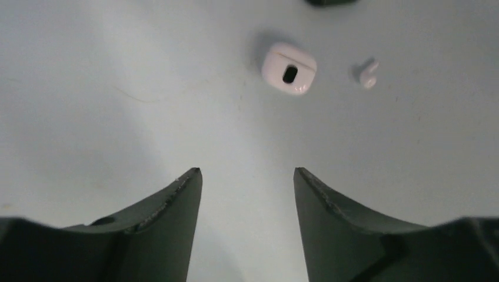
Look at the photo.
[request] I'm wondering whether the small white plastic case at (290, 66) is less wide than 0.02 m. (Y/N)
[reply] N
